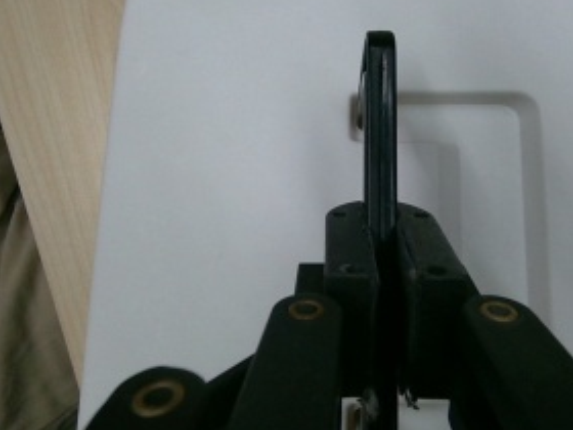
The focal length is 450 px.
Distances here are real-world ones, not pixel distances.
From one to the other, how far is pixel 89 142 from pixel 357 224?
18.8cm

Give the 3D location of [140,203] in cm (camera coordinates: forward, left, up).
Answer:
(13.8, 4.3, 0.3)

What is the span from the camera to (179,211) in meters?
0.13

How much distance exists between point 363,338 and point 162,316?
71 mm

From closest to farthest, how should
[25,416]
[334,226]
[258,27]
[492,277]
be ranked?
1. [334,226]
2. [492,277]
3. [258,27]
4. [25,416]

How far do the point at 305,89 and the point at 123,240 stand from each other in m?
0.07

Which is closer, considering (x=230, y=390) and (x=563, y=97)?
(x=230, y=390)

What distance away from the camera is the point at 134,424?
55 mm

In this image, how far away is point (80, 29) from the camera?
0.820 ft

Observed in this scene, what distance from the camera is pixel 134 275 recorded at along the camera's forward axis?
133 mm

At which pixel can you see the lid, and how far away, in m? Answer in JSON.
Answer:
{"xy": [224, 164], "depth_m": 0.133}

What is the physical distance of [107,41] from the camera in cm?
24.6

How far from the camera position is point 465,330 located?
6.6 cm

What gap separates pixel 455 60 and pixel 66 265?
0.20 m

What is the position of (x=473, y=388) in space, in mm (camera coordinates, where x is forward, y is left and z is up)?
(63, -27, -25)

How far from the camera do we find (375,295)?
0.07 meters

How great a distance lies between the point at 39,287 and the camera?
0.31 m

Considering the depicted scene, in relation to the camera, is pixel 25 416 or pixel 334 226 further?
pixel 25 416

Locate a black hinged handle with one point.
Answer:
[379, 113]
